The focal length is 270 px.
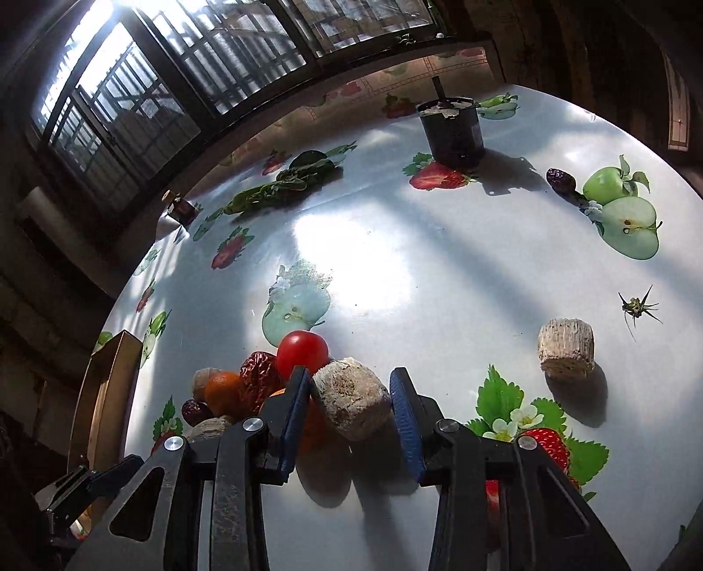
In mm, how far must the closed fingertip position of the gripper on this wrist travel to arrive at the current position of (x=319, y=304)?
78

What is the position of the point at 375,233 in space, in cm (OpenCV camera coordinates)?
(2.3, -5.7, 21.5)

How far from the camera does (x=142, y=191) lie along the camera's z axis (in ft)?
4.222

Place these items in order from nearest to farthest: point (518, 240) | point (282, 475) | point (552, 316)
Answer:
point (282, 475) → point (552, 316) → point (518, 240)

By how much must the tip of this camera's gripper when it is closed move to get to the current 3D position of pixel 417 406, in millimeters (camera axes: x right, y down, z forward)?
(23, 0, -41)

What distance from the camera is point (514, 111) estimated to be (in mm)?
235

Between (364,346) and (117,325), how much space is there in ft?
1.898

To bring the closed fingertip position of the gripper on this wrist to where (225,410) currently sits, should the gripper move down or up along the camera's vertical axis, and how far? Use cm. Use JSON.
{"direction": "down", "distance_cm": 3.1}

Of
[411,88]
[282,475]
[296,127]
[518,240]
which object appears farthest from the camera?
[296,127]

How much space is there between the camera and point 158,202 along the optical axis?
1.244 metres

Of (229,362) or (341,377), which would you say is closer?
(341,377)

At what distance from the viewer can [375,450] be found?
0.120 meters

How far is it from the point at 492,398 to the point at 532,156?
0.234 meters

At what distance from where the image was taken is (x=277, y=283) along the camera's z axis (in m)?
0.234

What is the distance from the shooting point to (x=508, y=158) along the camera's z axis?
0.201m

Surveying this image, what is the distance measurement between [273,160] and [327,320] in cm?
45.8

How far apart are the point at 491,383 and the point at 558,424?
4.2 cm

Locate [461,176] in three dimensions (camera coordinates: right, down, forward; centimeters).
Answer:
(10.5, -11.6, 21.3)

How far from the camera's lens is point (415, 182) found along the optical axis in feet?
0.773

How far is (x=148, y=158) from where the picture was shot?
1.219 meters

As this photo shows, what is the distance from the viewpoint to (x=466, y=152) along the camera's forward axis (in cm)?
20.9

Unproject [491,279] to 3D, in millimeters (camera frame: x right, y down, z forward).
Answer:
(87, -15, 145)

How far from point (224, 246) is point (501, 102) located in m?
0.458

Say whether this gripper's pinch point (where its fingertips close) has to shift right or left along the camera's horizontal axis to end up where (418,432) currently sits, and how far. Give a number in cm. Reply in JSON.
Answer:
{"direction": "right", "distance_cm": 2.1}

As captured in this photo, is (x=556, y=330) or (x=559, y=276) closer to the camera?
(x=556, y=330)

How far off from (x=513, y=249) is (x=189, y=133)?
1.719m

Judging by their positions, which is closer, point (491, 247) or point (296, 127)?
point (491, 247)
